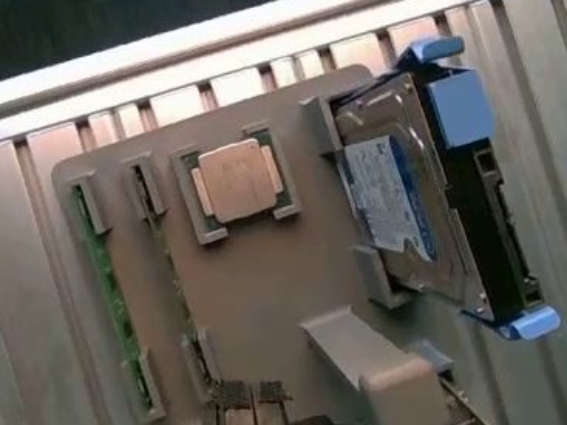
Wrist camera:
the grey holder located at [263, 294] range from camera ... 37.7 cm
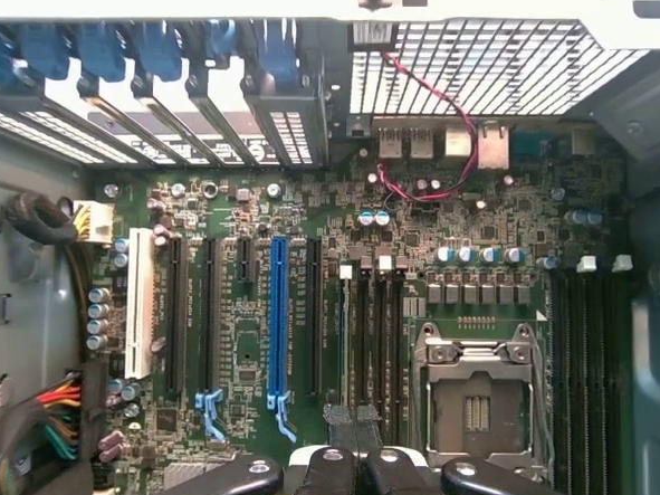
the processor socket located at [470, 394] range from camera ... 25.6 cm
